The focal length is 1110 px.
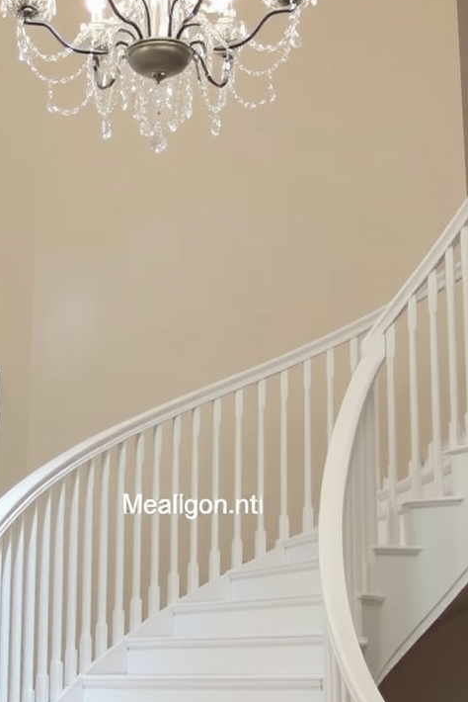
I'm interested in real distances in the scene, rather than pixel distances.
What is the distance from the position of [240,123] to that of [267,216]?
1.78 feet

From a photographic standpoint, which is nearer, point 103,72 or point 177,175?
point 103,72

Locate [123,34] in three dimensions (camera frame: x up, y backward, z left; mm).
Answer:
(1060, -3829, 374)

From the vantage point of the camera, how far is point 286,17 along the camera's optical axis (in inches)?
244

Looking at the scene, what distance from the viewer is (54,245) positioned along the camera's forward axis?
18.9 feet

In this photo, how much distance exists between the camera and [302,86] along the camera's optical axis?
621 centimetres

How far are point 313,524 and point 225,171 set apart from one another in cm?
206

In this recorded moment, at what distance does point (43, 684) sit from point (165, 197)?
2897 mm

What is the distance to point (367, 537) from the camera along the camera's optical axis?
410cm

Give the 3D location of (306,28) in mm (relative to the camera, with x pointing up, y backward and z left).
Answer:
(1748, -6283, -387)

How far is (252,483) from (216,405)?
874 mm

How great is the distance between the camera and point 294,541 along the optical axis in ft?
15.9

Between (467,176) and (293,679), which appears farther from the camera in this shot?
(467,176)

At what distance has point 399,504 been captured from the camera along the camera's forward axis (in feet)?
14.6

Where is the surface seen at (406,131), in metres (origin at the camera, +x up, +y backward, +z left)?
(1.15, -6.10, -0.91)

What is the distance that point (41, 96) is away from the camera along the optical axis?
5957mm

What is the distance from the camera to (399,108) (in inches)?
241

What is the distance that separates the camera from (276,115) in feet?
20.2

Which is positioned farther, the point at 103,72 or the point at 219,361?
the point at 219,361

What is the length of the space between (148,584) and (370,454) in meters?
1.63

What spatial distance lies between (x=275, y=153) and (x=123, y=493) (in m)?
2.43
